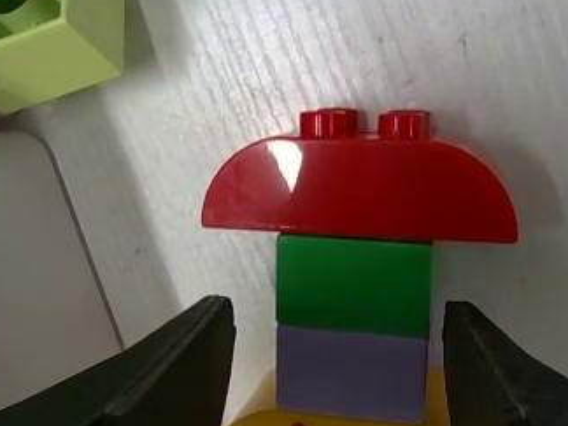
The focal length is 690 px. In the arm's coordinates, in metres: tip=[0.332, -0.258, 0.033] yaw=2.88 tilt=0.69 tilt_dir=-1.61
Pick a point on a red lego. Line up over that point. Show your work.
Red lego: pixel (335, 179)
Going straight down, the gripper lands at: (335, 317)
Offset right in the image: about 0.001 m
Offset up in the image: about 0.030 m
Image right, in the arm's axes = (cos(yaw), sin(yaw)) = (cos(2.88), sin(2.88)) = (-0.966, 0.259)
Image up, in the arm's axes = (-sin(yaw), cos(yaw)) = (-0.259, -0.966)
Move = offset right * image right + offset up * image up = 0.001 * (-0.966, 0.259) + 0.030 * (-0.259, -0.966) = (-0.009, -0.029) m
Target = tip + move = (0.332, -0.258) + (-0.009, -0.029) = (0.323, -0.287) m
Length of the move = sqrt((-0.009)^2 + (-0.029)^2) = 0.030 m
Lined up to begin with (within 0.02 m)? 0.030 >= 0.02, so no
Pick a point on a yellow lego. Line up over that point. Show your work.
Yellow lego: pixel (48, 41)
Going straight down, the gripper lands at: (335, 317)
Offset right in the image: about -0.057 m
Offset up in the image: about 0.057 m
Image right, in the arm's axes = (cos(yaw), sin(yaw)) = (cos(2.88), sin(2.88)) = (-0.966, 0.259)
Image up, in the arm's axes = (-sin(yaw), cos(yaw)) = (-0.259, -0.966)
Move = offset right * image right + offset up * image up = -0.057 * (-0.966, 0.259) + 0.057 * (-0.259, -0.966) = (0.040, -0.070) m
Target = tip + move = (0.332, -0.258) + (0.040, -0.070) = (0.372, -0.328) m
Length of the move = sqrt(0.040^2 + (-0.070)^2) = 0.081 m
Lined up to begin with (within 0.02 m)? 0.081 >= 0.02, so no
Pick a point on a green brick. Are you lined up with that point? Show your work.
Green brick: pixel (335, 284)
Going straight down, the gripper lands at: (335, 317)
Offset right in the image: about 0.002 m
Offset up in the image: about 0.010 m
Image right, in the arm's axes = (cos(yaw), sin(yaw)) = (cos(2.88), sin(2.88)) = (-0.966, 0.259)
Image up, in the arm's axes = (-sin(yaw), cos(yaw)) = (-0.259, -0.966)
Move = offset right * image right + offset up * image up = 0.002 * (-0.966, 0.259) + 0.010 * (-0.259, -0.966) = (-0.005, -0.009) m
Target = tip + move = (0.332, -0.258) + (-0.005, -0.009) = (0.327, -0.267) m
Length of the move = sqrt((-0.005)^2 + (-0.009)^2) = 0.010 m
Lined up (within 0.02 m)? 0.010 < 0.02, so yes
